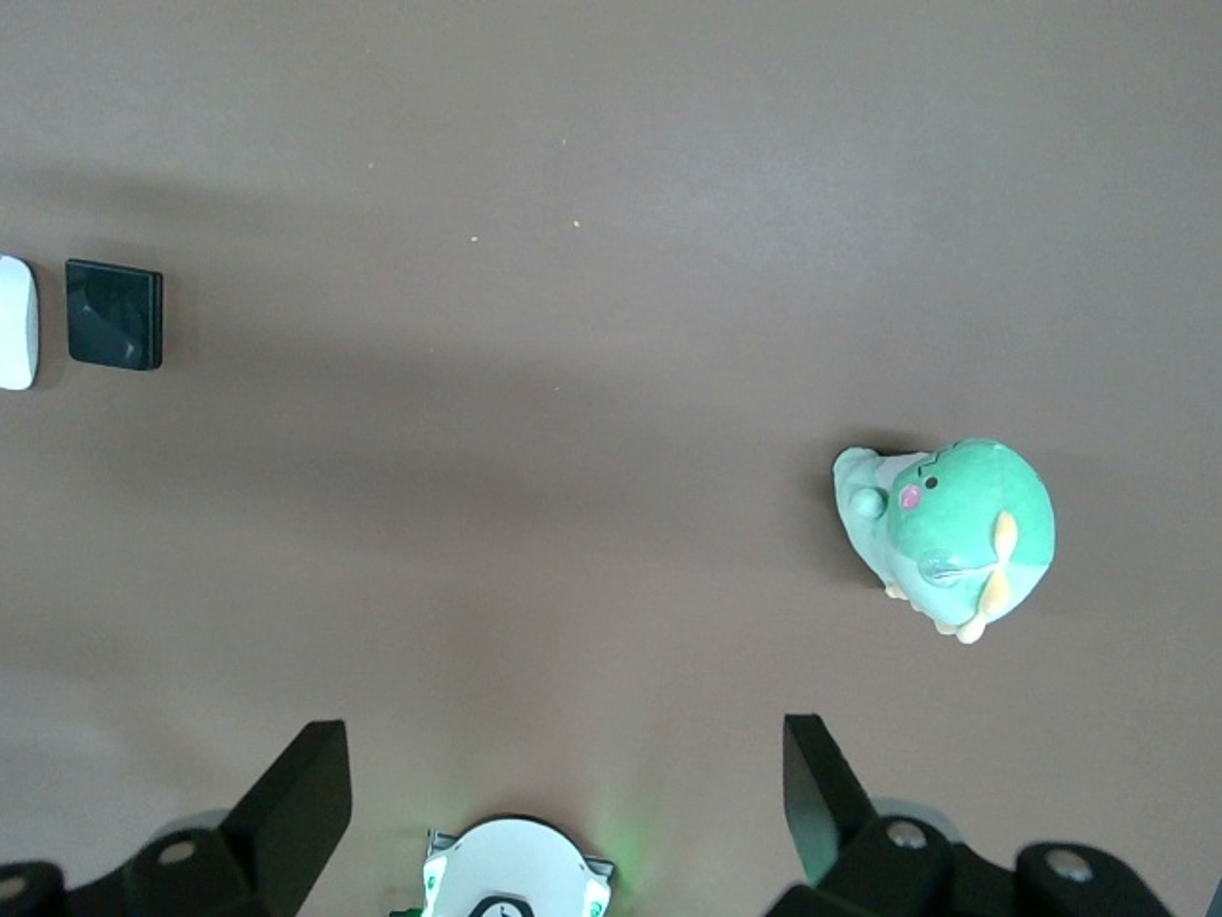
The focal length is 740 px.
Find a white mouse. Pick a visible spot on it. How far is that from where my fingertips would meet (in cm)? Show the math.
Where the fingertips would meet: pixel (566, 730), depth ≈ 16.4 cm
White mouse: pixel (20, 297), depth ≈ 61.0 cm
Ahead = object depth - fingertip depth = 61.0 - 16.4 = 44.6 cm
Right of the fingertips ≈ -48.6 cm
Down from the fingertips ≈ -19.7 cm
Straight-line distance = sqrt(ahead^2 + right^2 + down^2) = sqrt(44.6^2 + (-48.6)^2 + (-19.7)^2) = 68.8 cm
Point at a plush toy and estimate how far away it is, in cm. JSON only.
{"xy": [951, 526], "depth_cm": 45.8}
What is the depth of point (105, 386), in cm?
64.2
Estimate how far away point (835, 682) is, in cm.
67.3
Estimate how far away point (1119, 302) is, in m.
0.577
